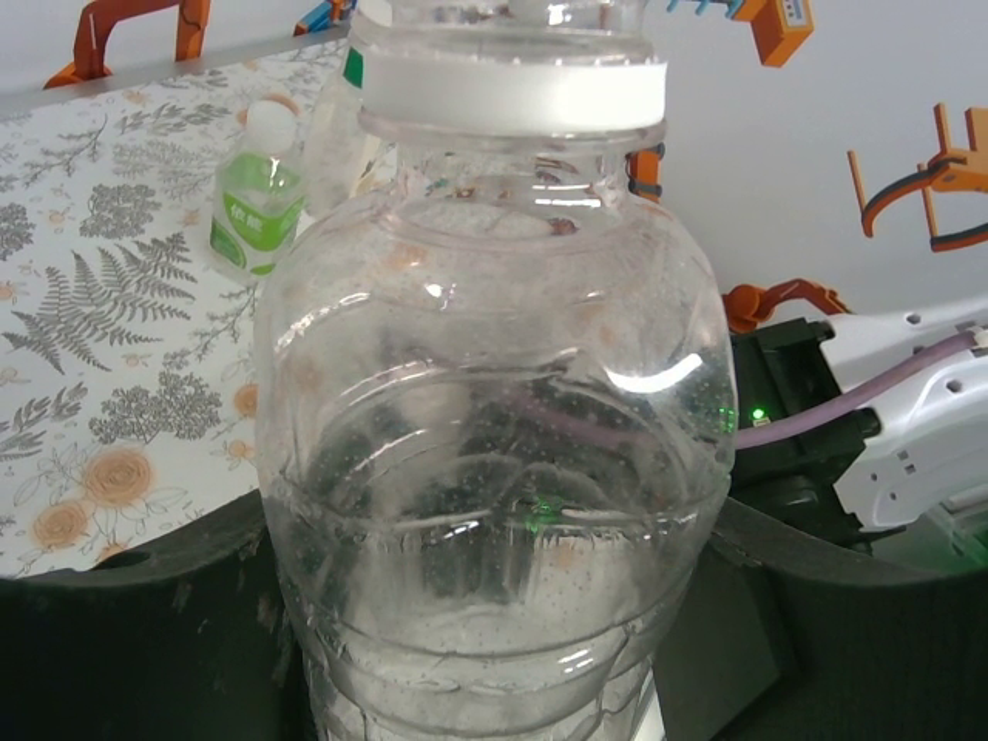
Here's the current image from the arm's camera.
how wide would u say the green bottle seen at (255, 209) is Around 6.3 centimeters.
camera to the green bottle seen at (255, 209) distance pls Around 44.8 centimeters.
